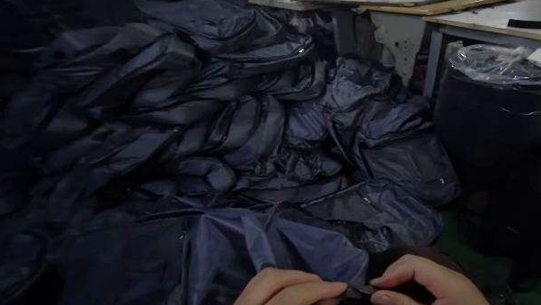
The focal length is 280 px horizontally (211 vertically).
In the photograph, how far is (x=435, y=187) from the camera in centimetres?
98.2

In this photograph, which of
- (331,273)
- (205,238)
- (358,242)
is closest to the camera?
(331,273)

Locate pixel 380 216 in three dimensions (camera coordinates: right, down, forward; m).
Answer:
(0.323, 0.257, 0.797)

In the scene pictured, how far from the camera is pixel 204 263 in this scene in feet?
1.128

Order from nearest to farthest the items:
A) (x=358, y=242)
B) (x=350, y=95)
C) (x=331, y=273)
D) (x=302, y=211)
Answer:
(x=331, y=273) < (x=302, y=211) < (x=358, y=242) < (x=350, y=95)

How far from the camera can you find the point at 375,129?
1.093 meters

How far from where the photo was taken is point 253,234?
0.325 meters

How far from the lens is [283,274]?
21.9 cm

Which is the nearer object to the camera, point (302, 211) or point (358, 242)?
point (302, 211)

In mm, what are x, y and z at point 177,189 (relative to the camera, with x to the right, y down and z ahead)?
(-330, 193, 1268)

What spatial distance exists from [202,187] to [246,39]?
82.3cm

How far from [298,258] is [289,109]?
1105 mm

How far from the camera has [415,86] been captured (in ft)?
4.001

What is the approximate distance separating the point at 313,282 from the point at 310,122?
3.580 feet

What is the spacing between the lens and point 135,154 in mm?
1270

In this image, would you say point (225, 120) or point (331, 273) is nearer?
point (331, 273)

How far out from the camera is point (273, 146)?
1.177 metres

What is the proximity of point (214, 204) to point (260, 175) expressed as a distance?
21.5 cm

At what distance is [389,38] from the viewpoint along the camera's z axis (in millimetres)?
1172

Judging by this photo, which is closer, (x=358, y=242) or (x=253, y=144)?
(x=358, y=242)

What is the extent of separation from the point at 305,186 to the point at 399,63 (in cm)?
85.2

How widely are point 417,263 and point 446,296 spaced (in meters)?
0.037

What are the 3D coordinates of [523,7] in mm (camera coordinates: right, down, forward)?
(916, -734, 856)
